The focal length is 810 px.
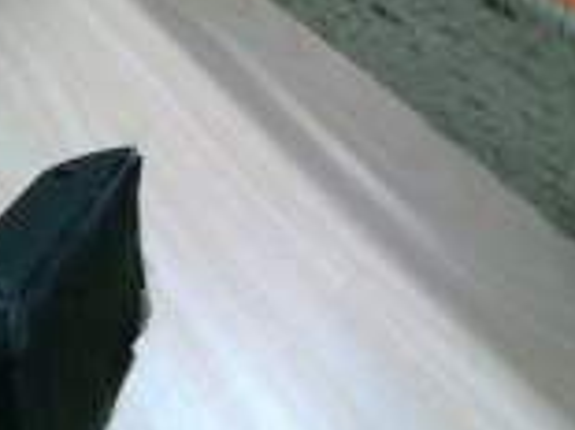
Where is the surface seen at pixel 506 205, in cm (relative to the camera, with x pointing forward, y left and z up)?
(25.4, -6.9, 0.3)

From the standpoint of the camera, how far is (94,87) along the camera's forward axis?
36.8 cm

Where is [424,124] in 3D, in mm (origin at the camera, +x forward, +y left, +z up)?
(280, -48, 32)

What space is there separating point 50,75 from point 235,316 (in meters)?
0.173

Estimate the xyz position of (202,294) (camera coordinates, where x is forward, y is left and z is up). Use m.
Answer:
(0.295, 0.030, -0.028)

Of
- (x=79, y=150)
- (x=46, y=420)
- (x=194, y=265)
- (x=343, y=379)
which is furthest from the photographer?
(x=79, y=150)

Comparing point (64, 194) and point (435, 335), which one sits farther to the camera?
point (435, 335)

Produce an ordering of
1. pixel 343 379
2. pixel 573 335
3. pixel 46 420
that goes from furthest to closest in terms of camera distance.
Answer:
pixel 343 379, pixel 573 335, pixel 46 420

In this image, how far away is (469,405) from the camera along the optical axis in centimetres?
23.7

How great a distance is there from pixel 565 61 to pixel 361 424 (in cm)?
14.2

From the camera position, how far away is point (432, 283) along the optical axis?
0.256 metres

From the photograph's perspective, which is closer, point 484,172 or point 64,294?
point 64,294

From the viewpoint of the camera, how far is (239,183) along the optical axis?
1.008ft

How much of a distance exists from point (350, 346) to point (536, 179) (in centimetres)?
8.0

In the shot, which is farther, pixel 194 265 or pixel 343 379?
pixel 194 265

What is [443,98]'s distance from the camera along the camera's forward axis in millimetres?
238

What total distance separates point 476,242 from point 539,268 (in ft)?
0.071

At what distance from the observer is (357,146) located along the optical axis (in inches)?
11.40

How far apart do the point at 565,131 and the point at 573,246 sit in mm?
77

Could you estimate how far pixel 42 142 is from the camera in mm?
369

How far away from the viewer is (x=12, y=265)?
74 millimetres

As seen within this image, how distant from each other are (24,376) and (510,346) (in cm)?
19.1

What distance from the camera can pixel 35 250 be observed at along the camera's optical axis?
77mm
